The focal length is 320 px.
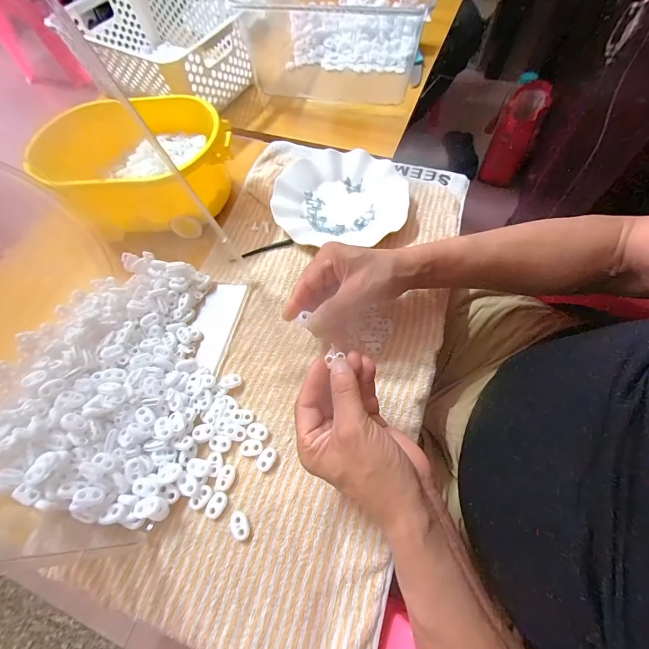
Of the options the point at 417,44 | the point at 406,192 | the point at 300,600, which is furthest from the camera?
the point at 417,44

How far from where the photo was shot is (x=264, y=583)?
27.9cm

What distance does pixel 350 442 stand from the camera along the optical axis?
0.23 metres

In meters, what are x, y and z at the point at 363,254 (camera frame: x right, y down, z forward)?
(0.038, -0.067, 0.311)

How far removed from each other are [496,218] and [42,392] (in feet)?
4.22

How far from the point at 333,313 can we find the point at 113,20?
77.4 cm

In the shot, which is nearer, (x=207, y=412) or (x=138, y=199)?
(x=207, y=412)

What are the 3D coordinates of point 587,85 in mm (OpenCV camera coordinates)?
(736, -671, 907)

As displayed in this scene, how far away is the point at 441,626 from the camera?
21.0 centimetres

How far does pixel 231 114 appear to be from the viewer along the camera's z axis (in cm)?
60.9

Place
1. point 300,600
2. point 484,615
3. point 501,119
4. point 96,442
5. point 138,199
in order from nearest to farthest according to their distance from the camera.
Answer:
1. point 484,615
2. point 300,600
3. point 96,442
4. point 138,199
5. point 501,119

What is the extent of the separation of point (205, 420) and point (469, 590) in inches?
10.24

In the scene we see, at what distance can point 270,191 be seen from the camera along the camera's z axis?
477 mm

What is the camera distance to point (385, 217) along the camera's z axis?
440 millimetres

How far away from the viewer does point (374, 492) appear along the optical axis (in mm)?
220

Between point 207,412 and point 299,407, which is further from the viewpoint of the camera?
point 207,412

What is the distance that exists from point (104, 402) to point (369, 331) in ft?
0.91

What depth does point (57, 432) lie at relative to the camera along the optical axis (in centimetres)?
29.6

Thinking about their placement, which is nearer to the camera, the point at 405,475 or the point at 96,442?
the point at 405,475

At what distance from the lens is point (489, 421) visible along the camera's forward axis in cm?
37.9

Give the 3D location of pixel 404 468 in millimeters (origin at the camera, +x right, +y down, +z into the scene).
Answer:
(55, 100, 224)

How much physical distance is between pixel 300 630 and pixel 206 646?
0.08 metres

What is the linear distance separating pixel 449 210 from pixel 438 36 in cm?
53.4
